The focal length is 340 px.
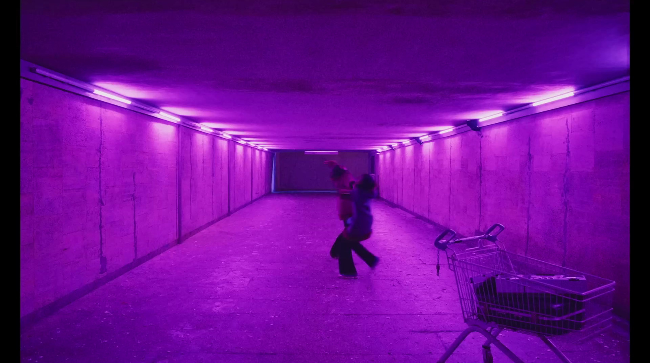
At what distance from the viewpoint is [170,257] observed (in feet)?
23.0

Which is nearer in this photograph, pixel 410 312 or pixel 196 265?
pixel 410 312

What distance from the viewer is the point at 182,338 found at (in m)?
3.58

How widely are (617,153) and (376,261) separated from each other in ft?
11.6

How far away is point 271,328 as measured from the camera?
3.79 meters

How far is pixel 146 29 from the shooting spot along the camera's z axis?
2902 mm

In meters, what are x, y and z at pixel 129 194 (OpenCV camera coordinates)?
(-3.50, 0.23, 6.06)

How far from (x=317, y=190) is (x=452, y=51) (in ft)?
78.7

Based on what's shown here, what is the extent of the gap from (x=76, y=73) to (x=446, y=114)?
262 inches

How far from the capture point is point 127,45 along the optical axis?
10.8ft

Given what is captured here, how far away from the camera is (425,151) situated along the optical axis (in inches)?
489

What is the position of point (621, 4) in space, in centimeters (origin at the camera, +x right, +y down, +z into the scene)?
(211, -126, 241)

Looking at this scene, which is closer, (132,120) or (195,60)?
(195,60)

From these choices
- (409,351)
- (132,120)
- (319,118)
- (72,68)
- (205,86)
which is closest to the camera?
(409,351)

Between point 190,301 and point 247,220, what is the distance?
7.31 m

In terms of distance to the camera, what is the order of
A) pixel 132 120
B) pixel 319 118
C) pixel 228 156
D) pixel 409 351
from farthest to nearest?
pixel 228 156 > pixel 319 118 > pixel 132 120 > pixel 409 351

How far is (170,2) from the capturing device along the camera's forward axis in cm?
241

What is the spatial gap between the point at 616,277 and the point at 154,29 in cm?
582

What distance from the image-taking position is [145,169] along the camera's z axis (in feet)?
21.7

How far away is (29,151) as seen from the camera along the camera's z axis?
3.91 meters

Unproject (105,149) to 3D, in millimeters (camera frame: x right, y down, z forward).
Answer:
(-3468, -507, 5340)

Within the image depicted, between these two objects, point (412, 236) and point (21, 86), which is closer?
point (21, 86)

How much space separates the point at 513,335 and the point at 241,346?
292cm
